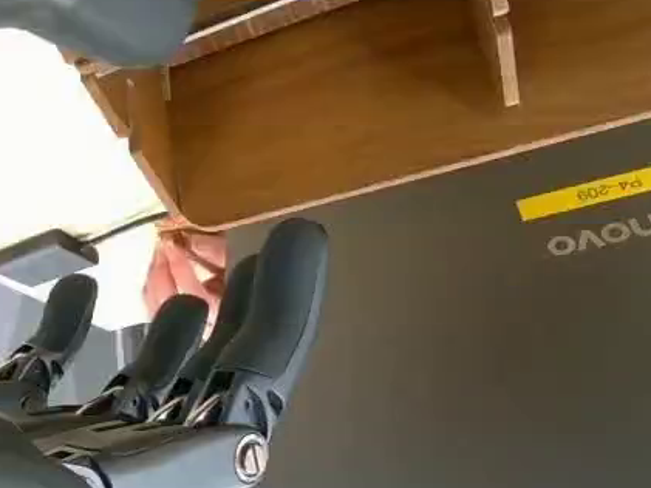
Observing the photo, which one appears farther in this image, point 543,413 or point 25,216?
point 25,216

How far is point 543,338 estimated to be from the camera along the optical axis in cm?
27.8

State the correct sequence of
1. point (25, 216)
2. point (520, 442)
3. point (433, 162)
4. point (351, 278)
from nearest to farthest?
point (433, 162) < point (520, 442) < point (351, 278) < point (25, 216)

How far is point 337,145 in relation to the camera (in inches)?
7.91

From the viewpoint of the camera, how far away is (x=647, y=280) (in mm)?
281

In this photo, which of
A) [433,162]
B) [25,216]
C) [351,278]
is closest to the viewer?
[433,162]

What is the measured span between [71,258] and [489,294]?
1.052 ft

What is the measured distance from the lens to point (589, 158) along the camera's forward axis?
1.067 feet

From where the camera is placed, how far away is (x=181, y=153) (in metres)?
0.213

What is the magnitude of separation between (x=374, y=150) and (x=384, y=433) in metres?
0.127

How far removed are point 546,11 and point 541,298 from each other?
12.6 centimetres

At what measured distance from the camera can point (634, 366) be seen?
0.860 feet

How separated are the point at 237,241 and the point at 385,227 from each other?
0.267ft

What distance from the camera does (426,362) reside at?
0.939 feet

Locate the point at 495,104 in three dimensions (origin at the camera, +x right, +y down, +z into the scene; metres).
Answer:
(0.044, -0.037, 0.194)

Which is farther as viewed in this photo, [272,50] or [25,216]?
[25,216]

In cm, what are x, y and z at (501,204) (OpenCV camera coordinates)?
(7.8, -1.7, 32.5)

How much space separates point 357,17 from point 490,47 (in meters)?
0.051

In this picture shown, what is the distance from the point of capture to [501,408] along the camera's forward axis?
26.5 centimetres

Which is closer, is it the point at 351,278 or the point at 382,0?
the point at 382,0

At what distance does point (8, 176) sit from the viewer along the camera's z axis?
0.401m

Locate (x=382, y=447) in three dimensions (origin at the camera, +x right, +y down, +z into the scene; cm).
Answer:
(2.2, 8.0, 26.8)

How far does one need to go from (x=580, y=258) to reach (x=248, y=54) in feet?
0.532
